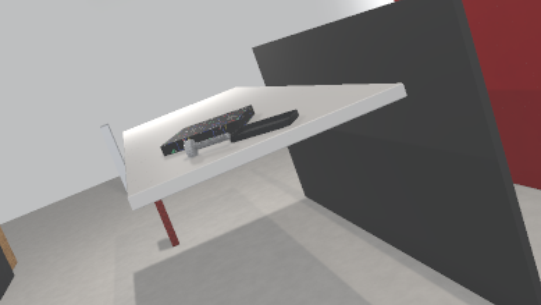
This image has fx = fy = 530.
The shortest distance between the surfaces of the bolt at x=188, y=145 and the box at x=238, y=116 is 110 mm.
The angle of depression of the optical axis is 12 deg.
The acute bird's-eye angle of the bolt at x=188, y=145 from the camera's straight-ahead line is 76 deg.
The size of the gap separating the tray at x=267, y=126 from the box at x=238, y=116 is 27 mm.
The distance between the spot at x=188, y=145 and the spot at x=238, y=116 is 219 mm.
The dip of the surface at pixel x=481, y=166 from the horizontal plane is 90 deg.
